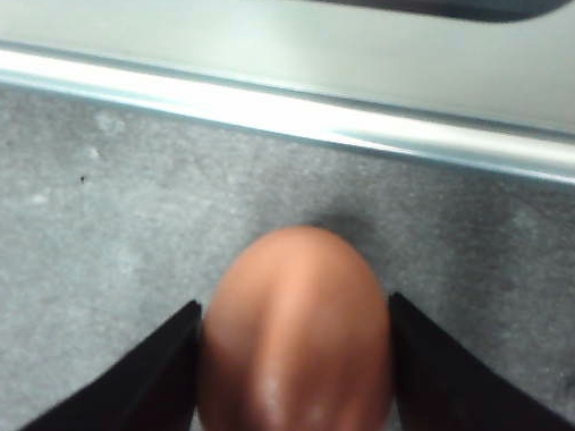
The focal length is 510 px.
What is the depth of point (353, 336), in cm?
9.4
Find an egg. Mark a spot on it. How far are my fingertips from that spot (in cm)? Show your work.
Where the fingertips would meet: at (296, 314), depth ≈ 12.3 cm
Egg: at (295, 365), depth ≈ 8.8 cm
Forward = object depth - fingertip depth = 8.8 - 12.3 = -3.5 cm
Right of the fingertips ≈ 0.0 cm
Down from the fingertips ≈ 0.1 cm
Straight-line distance = √(forward² + right² + down²) = √((-3.5)² + 0.0² + 0.1²) = 3.5 cm
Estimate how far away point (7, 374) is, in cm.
14.3
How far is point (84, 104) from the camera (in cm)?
16.3
